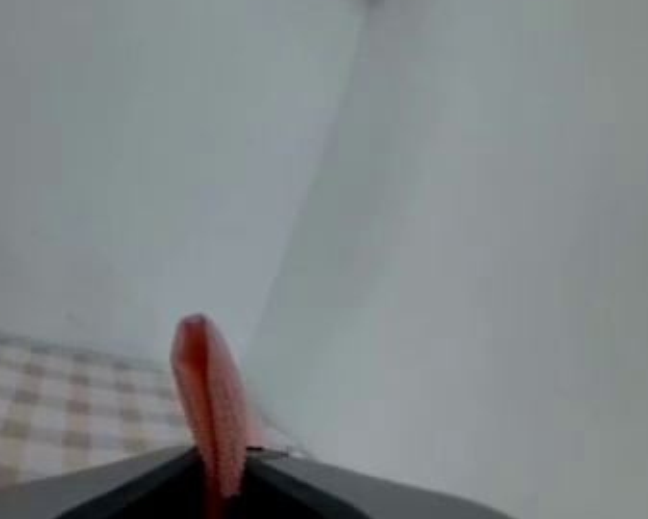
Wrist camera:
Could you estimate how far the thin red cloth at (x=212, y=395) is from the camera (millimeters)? Roughly 89 mm.
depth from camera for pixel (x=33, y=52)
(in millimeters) The camera is 295 mm from pixel (x=33, y=52).
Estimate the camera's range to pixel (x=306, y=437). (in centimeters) Roughly 48.3 cm from the viewpoint.
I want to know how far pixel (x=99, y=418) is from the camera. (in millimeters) Depth: 272 mm.
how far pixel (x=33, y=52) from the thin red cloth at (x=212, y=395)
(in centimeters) Around 65.3 cm, point to point.
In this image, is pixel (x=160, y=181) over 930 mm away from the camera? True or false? false
